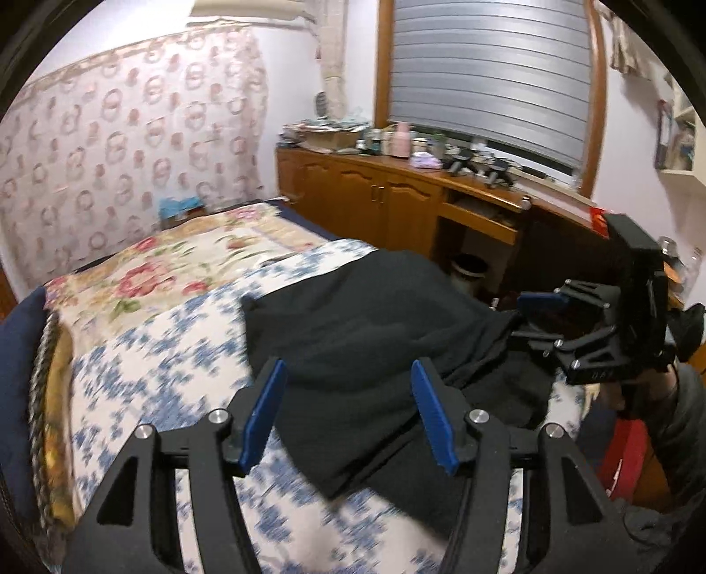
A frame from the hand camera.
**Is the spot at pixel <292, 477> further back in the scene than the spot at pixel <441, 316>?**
no

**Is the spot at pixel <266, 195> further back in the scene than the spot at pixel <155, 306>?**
yes

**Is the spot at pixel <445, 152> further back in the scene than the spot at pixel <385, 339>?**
yes

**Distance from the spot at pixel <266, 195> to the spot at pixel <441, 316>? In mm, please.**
2152 mm

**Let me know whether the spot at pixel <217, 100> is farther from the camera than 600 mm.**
yes

